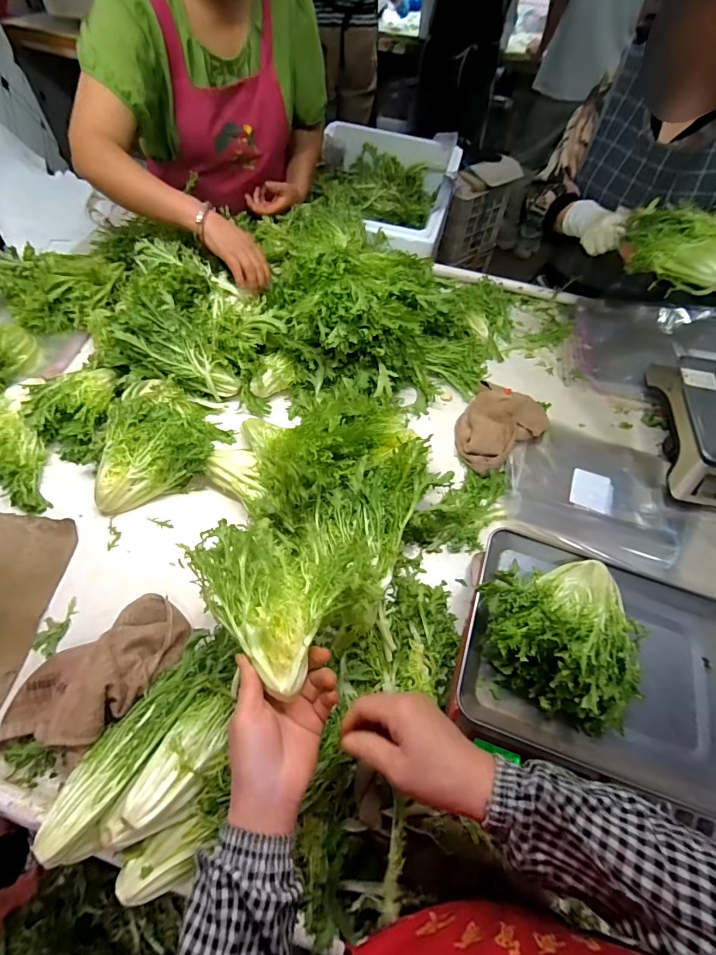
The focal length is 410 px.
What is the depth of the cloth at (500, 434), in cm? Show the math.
Endpoints: (527, 395), (473, 472)
True size ≈ 17.0 cm
Size in pixels = sqrt((527 - 473)^2 + (472 - 395)^2) = 94 px
Depth = focal length * true size / size in pixels = 410 * 17.0 / 94 = 74.1 cm
